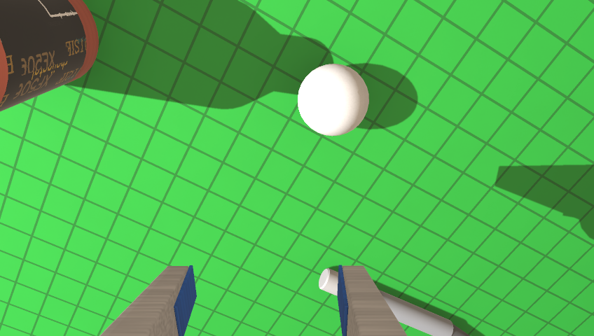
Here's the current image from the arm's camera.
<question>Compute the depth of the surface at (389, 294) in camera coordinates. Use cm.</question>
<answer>The camera is 31.0 centimeters from the surface at (389, 294).</answer>
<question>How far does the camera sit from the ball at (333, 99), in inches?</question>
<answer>Maybe 8.2 inches.</answer>
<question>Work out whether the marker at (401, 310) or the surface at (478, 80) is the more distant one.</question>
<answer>Looks like the marker at (401, 310).</answer>
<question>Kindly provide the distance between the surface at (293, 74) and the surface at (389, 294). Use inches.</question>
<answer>7.2 inches</answer>
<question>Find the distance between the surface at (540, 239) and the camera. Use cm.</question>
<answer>It's about 29.0 centimeters away.</answer>
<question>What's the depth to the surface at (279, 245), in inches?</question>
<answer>About 11.5 inches from the camera.</answer>
